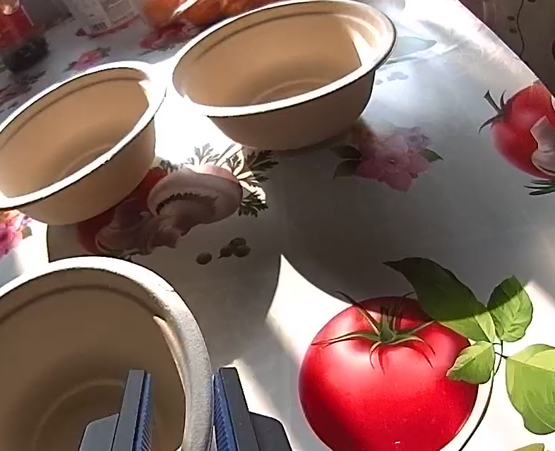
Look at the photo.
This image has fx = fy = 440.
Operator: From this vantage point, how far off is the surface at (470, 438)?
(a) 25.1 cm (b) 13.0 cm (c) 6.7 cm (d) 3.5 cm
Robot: b
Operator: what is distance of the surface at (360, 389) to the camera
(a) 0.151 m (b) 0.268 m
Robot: a
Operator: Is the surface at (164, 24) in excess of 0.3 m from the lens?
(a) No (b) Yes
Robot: b
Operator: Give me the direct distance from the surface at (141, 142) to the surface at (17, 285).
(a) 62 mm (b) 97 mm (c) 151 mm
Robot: b
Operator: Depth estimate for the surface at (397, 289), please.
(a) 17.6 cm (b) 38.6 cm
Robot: a
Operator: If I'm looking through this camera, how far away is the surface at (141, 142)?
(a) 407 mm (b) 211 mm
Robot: b
